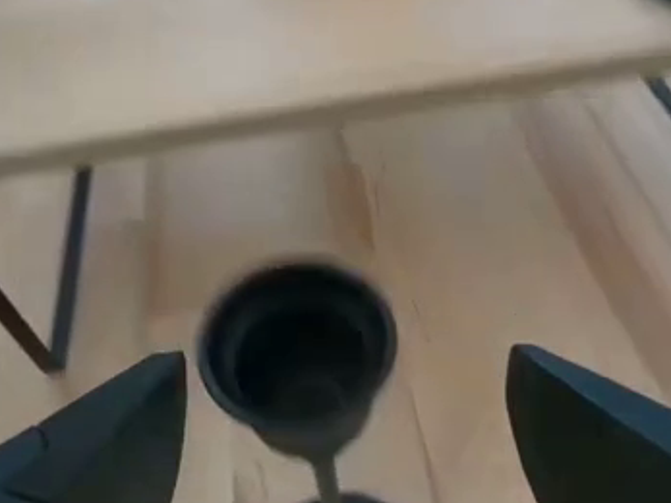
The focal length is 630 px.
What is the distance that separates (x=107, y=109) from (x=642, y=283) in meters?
0.285

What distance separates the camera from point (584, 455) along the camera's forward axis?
8.5 cm

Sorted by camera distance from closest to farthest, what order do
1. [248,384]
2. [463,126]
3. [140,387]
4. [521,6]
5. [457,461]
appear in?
1. [140,387]
2. [248,384]
3. [521,6]
4. [457,461]
5. [463,126]

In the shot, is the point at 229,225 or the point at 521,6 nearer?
the point at 521,6

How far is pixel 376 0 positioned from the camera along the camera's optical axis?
10.45 inches

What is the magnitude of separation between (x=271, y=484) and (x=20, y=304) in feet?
0.628

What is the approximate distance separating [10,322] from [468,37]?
0.243 m

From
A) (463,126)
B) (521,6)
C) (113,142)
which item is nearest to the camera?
(113,142)

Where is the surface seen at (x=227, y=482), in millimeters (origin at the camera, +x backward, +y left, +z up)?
(-290, 51, -109)

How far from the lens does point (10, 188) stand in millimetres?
426

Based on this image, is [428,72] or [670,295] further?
[670,295]

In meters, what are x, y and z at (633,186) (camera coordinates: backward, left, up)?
(-0.388, -0.179, 0.039)

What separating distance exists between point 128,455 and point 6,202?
403 mm

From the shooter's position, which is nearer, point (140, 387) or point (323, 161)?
point (140, 387)

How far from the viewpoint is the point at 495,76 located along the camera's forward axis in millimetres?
230

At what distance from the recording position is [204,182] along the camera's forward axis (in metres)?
0.416

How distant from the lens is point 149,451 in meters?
0.080

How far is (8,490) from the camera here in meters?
0.055

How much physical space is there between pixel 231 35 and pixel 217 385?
0.196 m

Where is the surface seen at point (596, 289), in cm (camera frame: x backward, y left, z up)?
(-34.5, -14.0, -2.1)

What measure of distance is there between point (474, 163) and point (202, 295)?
19.3 centimetres

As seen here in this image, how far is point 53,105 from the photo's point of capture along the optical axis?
0.239m

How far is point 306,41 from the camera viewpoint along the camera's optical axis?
0.252 meters
